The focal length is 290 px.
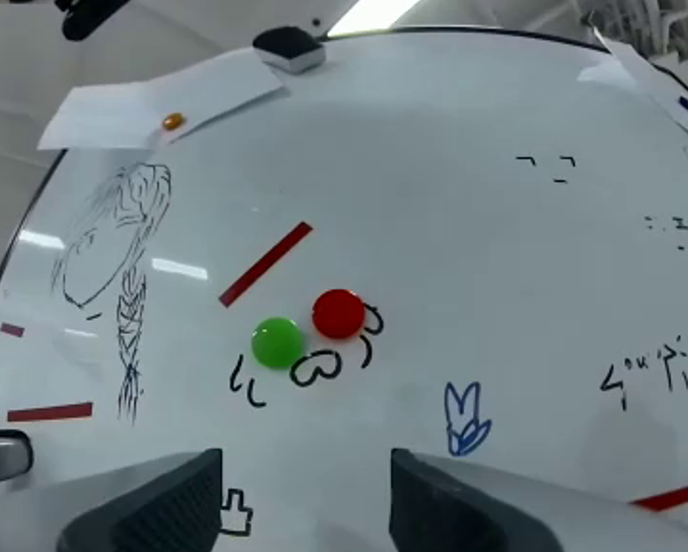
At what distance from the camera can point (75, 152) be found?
340mm

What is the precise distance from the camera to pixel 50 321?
0.183 metres

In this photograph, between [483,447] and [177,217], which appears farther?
[177,217]

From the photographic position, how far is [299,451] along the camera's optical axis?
0.427 feet

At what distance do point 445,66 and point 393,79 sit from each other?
7.5 centimetres

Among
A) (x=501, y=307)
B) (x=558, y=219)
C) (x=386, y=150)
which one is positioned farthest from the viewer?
(x=386, y=150)

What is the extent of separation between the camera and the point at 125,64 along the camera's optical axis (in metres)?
1.697

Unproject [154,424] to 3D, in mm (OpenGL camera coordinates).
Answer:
(-114, -90, -139)

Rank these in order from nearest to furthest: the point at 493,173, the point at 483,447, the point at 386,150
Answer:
1. the point at 483,447
2. the point at 493,173
3. the point at 386,150

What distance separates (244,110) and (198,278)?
0.720ft

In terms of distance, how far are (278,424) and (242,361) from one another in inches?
1.69

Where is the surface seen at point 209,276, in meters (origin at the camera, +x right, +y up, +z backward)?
(-0.093, 0.001, -0.188)

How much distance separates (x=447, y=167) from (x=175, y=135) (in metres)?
0.295

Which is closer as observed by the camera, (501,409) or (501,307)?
(501,409)

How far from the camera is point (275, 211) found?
0.211 m

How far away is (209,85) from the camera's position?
340mm

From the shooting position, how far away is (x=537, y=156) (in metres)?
0.222

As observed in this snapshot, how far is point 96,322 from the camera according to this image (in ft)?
0.584

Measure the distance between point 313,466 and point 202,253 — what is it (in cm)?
16.3

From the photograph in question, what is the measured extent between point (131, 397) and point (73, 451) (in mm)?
68

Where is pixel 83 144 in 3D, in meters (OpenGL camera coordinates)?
(-0.312, 0.174, -0.260)

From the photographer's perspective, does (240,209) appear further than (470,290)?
Yes

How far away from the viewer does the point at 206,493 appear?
2.73 inches
